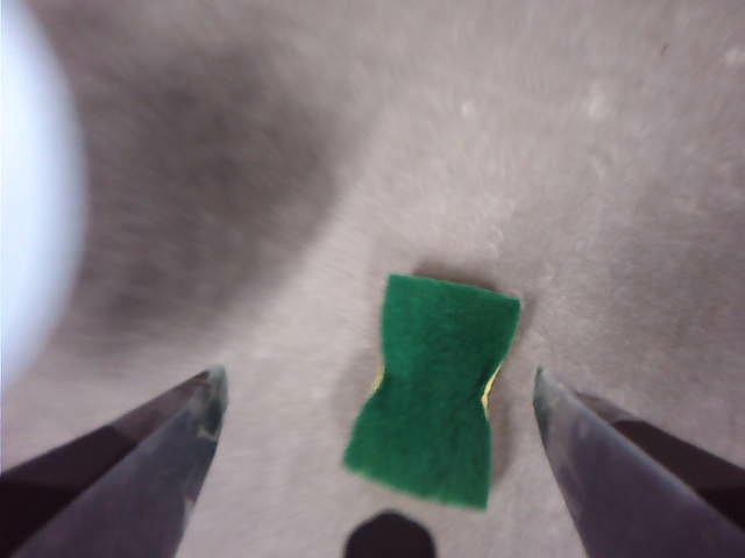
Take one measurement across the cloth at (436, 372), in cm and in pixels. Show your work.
Actual span ≈ 10.2 cm
Edge pixels: (412, 494), (454, 282)
Apparent span = √((454 - 412)² + (494 - 282)²) = 216 px
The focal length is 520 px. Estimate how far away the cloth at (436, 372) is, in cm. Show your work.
Depth = focal length · actual span / apparent span = 520 · 10.2 / 216 = 24.6 cm
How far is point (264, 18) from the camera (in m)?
0.36
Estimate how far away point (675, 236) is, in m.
0.29
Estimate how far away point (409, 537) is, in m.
0.27
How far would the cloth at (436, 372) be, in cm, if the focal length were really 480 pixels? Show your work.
Depth = focal length · actual span / apparent span = 480 · 10.2 / 216 = 22.7 cm
